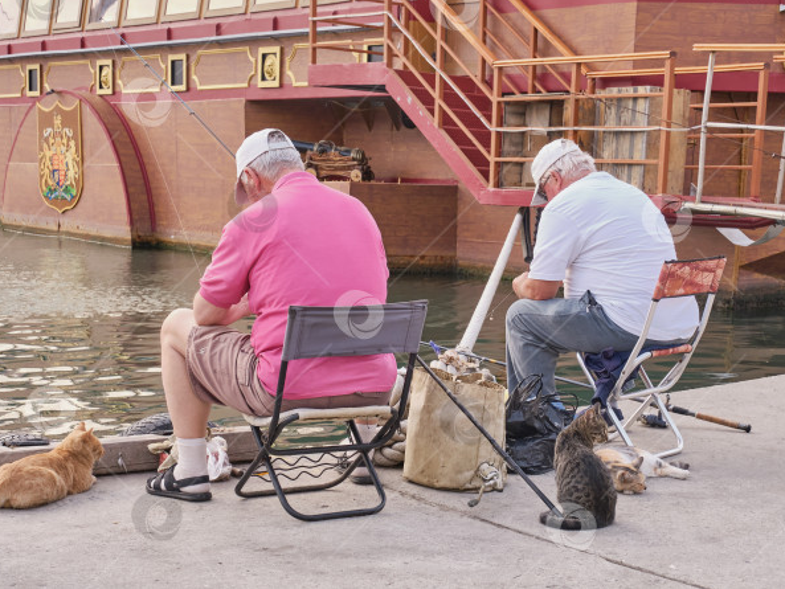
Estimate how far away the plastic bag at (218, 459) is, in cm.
432.8
